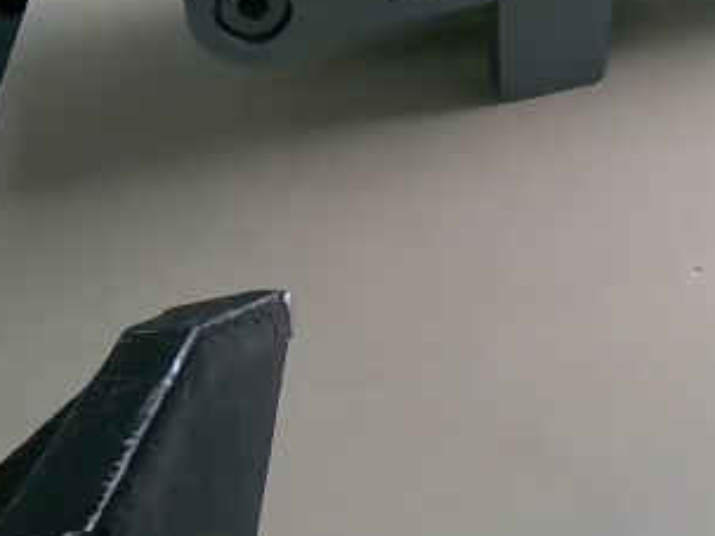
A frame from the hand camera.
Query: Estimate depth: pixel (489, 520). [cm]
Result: Maybe 20.8 cm.
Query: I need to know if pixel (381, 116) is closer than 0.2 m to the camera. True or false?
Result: False.
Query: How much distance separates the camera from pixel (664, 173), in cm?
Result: Pixel (664, 173) sits about 28.4 cm away.
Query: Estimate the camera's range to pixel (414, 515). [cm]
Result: It's roughly 21.2 cm from the lens.
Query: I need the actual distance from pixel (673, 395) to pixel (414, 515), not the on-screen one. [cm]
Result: 7.2 cm or so.
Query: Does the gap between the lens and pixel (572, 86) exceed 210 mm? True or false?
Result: True.
